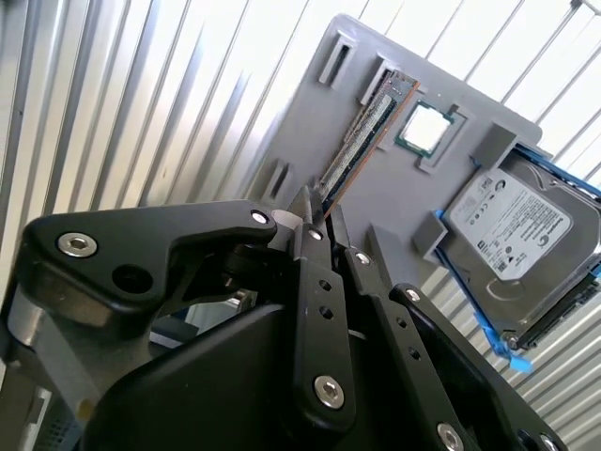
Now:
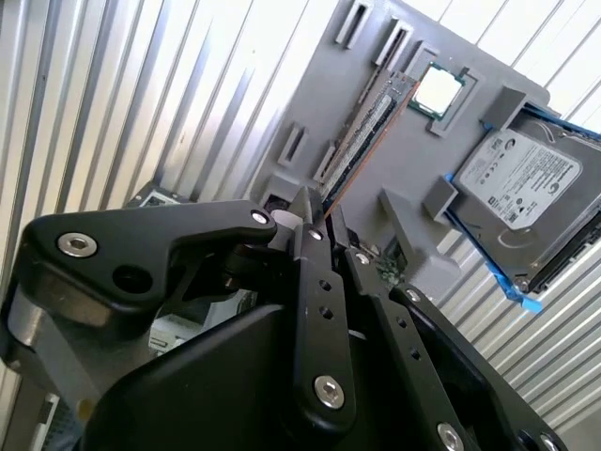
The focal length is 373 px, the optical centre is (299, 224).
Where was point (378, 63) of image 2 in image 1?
[364, 103]
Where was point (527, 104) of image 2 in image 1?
[518, 145]
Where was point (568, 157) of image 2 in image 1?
[558, 208]
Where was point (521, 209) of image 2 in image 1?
[510, 259]
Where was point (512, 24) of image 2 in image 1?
[502, 62]
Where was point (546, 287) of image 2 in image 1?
[535, 345]
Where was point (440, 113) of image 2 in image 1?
[429, 150]
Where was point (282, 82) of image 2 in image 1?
[265, 118]
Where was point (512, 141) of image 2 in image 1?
[502, 182]
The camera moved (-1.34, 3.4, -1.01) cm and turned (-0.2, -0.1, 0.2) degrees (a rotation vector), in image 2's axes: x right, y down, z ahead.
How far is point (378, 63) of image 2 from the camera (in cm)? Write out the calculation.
In image 1: (364, 103)
Lens distortion: small
Without the rotation = (364, 103) rotated by (0.2, 0.1, -0.2) degrees = (364, 101)
Disparity in y = 101 - 63 = 38 px
Pixels from centre = 101 - 224 = -123 px
Depth = (focal length × move down - pixels from centre × move ahead) / disparity = (373 × 3.4 - (-123) × (-1.01)) / 38 = (1268.2 - 124.23) / 38 = 1143.97 / 38 = 30.1 cm
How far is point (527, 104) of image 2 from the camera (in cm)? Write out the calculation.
In image 1: (518, 145)
Lens distortion: small
Without the rotation = (518, 145) rotated by (0.2, 0.1, -0.2) degrees = (519, 143)
Disparity in y = 143 - 104 = 39 px
Pixels from centre = 143 - 224 = -81 px
Depth = (focal length × move down - pixels from centre × move ahead) / disparity = (373 × 3.4 - (-81) × (-1.01)) / 39 = (1268.2 - 81.81) / 39 = 1186.39 / 39 = 30.4 cm
